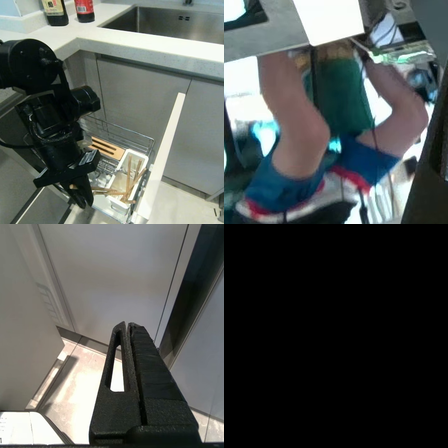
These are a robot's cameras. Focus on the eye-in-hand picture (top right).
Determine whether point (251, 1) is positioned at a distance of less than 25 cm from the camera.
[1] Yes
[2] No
[2] No
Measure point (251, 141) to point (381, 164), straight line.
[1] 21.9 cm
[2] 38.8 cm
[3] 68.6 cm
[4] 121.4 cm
[2] 38.8 cm
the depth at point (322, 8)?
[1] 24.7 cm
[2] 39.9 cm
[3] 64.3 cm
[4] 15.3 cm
[2] 39.9 cm
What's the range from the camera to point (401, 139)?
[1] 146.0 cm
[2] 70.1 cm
[1] 146.0 cm
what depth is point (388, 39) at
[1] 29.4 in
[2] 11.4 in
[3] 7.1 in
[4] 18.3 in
[4] 18.3 in
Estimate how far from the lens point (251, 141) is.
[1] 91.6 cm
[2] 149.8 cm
[2] 149.8 cm
